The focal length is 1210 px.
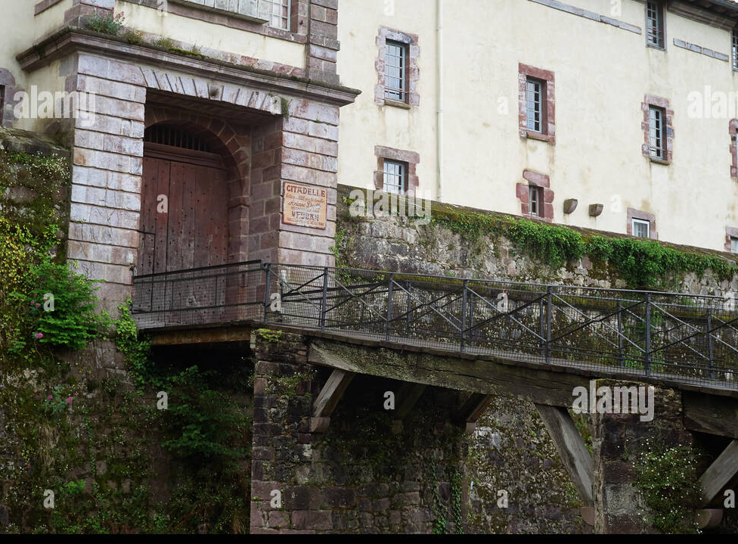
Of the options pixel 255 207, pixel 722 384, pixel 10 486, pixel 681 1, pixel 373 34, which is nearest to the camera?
pixel 722 384

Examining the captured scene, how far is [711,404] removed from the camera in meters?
11.6

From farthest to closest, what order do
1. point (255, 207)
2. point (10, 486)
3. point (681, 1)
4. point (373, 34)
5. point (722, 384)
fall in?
point (681, 1), point (373, 34), point (255, 207), point (10, 486), point (722, 384)

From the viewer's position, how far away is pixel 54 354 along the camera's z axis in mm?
15717

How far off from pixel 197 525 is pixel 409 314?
4.01m

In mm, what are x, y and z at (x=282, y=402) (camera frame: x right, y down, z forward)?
(-1106, 1662, 15493)

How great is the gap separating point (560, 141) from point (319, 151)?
7.71m

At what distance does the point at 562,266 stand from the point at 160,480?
28.3 ft

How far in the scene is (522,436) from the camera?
19710 mm

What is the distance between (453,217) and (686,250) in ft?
19.8

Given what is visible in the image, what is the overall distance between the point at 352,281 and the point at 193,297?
2.43 metres

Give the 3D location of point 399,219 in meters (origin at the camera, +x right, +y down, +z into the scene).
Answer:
(0.50, -0.85, 19.60)

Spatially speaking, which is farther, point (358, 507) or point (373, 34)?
point (373, 34)

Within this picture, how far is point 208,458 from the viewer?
16379 mm

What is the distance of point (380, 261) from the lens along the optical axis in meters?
19.2

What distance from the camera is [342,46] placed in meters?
21.7

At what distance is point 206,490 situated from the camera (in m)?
16.2

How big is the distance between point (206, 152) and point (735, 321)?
351 inches

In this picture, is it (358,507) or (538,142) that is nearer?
(358,507)

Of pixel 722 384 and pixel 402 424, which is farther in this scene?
pixel 402 424

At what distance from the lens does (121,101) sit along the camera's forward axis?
16.8 metres

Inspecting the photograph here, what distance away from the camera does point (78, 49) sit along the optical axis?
16.4m

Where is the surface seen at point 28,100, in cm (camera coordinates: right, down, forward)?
(-495, -250, 1756)
